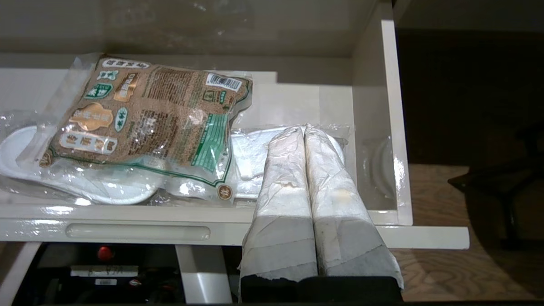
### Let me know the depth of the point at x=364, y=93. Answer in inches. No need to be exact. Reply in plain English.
Seen from the camera, the point at x=364, y=93 lies at a depth of 17 in.

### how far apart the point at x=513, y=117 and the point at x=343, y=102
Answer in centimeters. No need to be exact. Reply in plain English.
The distance of the point at x=513, y=117 from the point at x=343, y=102 is about 76 cm.

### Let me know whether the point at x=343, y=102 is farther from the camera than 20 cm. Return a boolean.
True

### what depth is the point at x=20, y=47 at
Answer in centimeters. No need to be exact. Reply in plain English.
The camera sees the point at x=20, y=47 at a depth of 50 cm.

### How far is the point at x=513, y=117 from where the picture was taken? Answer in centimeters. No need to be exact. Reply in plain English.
The point at x=513, y=117 lies at roughly 90 cm from the camera.

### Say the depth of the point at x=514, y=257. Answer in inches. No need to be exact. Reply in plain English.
Relative to the camera, the point at x=514, y=257 sits at a depth of 32 in.

